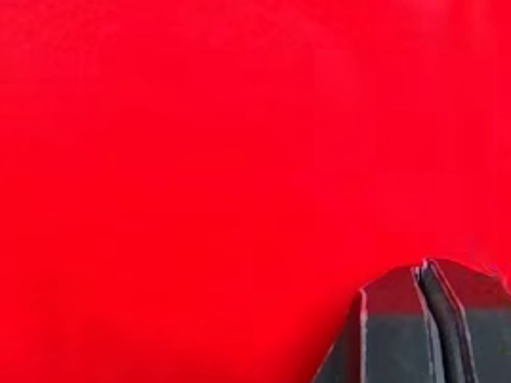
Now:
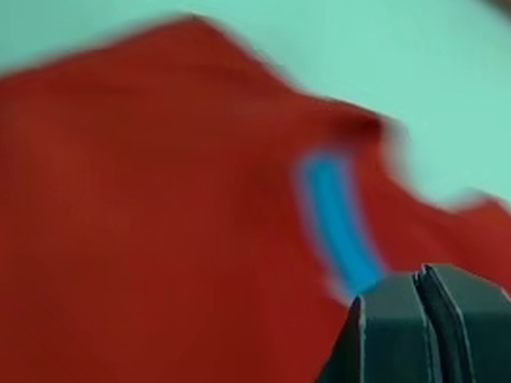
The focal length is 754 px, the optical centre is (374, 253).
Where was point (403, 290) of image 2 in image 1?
on the gripper
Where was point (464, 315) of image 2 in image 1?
on the gripper
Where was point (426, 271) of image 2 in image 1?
on the gripper
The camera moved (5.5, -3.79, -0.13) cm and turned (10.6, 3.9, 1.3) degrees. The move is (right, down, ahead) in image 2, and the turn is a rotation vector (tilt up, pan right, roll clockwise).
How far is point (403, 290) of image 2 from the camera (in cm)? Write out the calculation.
Match in image 1: it moves with the camera, so can't triangulate
Depth by eye ≈ 8.2 cm
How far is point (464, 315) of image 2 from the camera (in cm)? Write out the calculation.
Match in image 1: it moves with the camera, so can't triangulate
Depth by eye ≈ 7.4 cm
